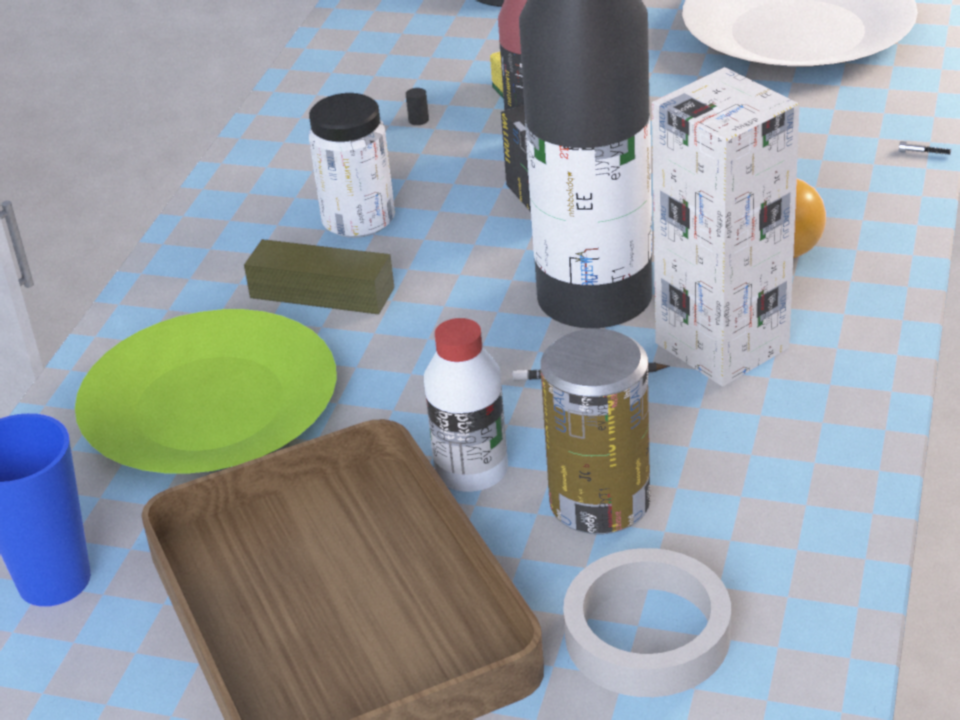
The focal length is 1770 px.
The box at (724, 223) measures 9 centimetres across.
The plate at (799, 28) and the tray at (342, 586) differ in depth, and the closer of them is the tray.
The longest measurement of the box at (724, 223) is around 22 centimetres.
